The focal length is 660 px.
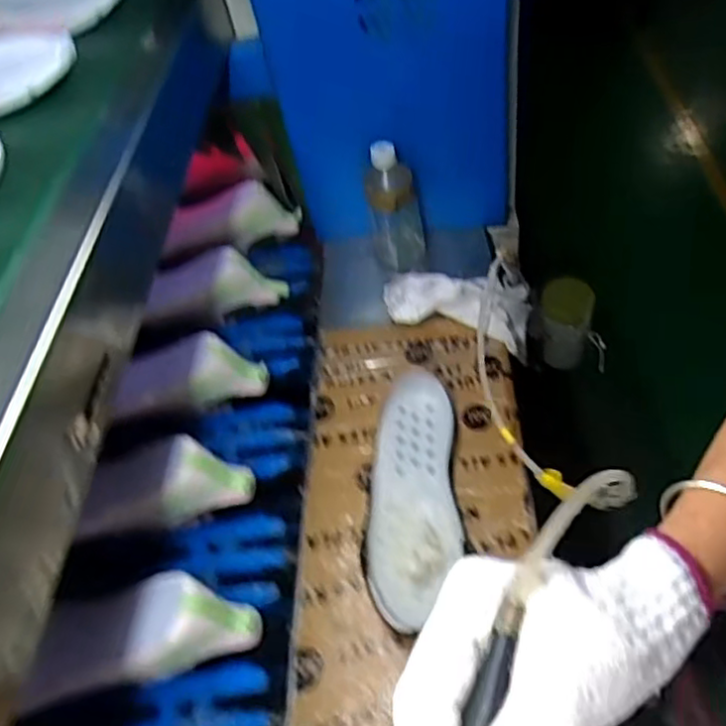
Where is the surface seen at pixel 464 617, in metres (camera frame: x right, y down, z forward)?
(0.044, 0.101, 0.283)

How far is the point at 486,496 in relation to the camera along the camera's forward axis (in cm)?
69.2

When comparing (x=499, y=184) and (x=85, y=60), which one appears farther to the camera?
(x=499, y=184)

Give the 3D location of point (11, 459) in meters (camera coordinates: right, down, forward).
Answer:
(-0.314, 0.080, 0.694)

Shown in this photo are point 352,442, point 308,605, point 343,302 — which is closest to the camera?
point 308,605

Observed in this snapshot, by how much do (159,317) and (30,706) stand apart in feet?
1.423

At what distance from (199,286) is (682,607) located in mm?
750

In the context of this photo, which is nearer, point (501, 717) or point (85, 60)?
point (501, 717)

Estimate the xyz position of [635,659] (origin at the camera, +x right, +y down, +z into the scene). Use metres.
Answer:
(0.109, 0.115, 0.265)

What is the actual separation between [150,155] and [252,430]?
1.126 feet

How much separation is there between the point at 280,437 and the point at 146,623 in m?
0.237

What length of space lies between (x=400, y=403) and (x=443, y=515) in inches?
5.37

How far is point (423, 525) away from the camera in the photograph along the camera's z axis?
662 millimetres

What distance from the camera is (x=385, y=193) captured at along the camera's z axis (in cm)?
79.2

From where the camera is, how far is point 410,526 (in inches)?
26.21

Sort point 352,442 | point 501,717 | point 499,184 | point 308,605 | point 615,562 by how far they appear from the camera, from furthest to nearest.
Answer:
point 499,184, point 352,442, point 308,605, point 615,562, point 501,717

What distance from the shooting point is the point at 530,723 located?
25.8 centimetres

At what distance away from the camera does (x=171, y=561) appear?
759mm

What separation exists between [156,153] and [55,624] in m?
0.485

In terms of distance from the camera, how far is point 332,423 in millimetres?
776

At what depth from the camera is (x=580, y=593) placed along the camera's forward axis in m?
0.281

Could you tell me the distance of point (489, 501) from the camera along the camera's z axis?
0.687 meters

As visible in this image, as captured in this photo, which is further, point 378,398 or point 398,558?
point 378,398
